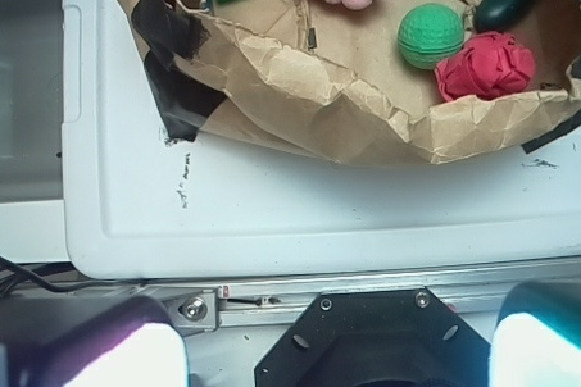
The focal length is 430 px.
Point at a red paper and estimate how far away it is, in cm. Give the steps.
Position in the image: (485, 65)
Endpoints: (437, 77), (534, 55)
Span in the image = √((534 − 437)² + (77 − 55)²) = 99 px
Real span ≈ 6.1 cm
Depth = focal length × real span / span in the image = 430 × 6.1 / 99 = 26.5 cm
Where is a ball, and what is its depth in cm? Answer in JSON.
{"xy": [431, 35], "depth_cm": 26.1}
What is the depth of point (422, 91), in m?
0.285
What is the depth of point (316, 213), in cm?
28.2
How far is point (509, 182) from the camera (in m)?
0.282
